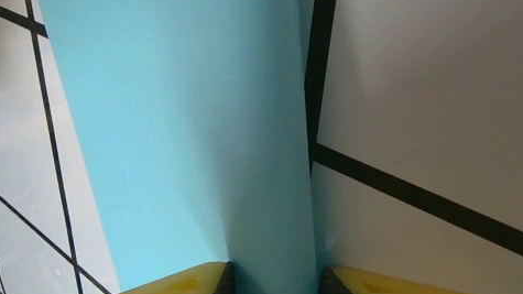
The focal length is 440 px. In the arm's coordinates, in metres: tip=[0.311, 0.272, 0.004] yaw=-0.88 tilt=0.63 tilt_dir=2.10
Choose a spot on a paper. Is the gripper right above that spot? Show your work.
Paper: pixel (170, 73)
Where the gripper would land: (288, 282)
Gap right in the picture ~ -0.031 m
Gap up in the picture ~ 0.041 m
Picture right, in the arm's axes = (cos(yaw), sin(yaw)) = (cos(-0.88), sin(-0.88)) = (0.637, -0.771)
Picture up, in the arm's axes = (-sin(yaw), cos(yaw)) = (0.771, 0.637)
Move = gap right * picture right + gap up * picture up = -0.031 * (0.637, -0.771) + 0.041 * (0.771, 0.637) = (0.012, 0.050) m
Target = tip + move = (0.311, 0.272) + (0.012, 0.050) = (0.323, 0.322) m
Distance to move = sqrt(0.012**2 + 0.050**2) = 0.051 m
Lined up (within 0.02 m)? 0.051 >= 0.02, so no
